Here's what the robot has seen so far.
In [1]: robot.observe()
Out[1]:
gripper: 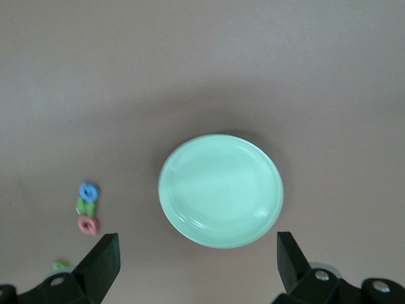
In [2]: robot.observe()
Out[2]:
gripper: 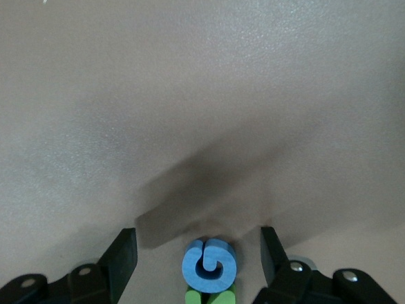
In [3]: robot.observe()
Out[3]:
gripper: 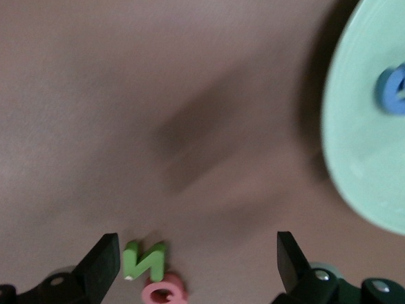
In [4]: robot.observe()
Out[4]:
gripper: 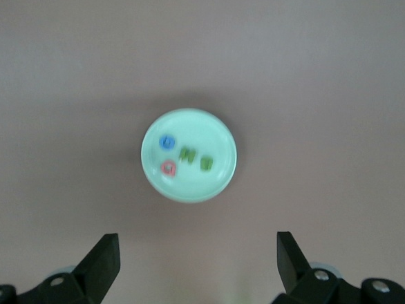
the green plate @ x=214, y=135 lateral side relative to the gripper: right
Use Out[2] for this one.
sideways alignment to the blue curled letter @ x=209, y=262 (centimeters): right 0.7
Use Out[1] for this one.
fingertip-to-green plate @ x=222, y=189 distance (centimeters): 29.2
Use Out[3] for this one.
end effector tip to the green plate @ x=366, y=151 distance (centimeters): 12.2
